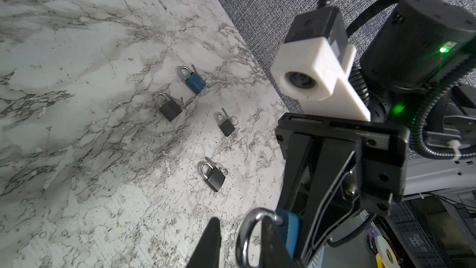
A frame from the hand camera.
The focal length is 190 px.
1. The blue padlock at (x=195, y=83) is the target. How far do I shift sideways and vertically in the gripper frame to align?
8.7 centimetres left; 3.5 centimetres down.
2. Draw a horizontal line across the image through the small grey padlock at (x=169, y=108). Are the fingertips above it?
No.
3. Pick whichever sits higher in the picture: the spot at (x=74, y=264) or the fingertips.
The fingertips.
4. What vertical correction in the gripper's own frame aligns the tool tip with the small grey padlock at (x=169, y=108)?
5.1 centimetres down.
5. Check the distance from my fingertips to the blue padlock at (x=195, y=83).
34.7 centimetres.
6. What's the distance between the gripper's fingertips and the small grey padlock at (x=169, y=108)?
approx 27.9 centimetres
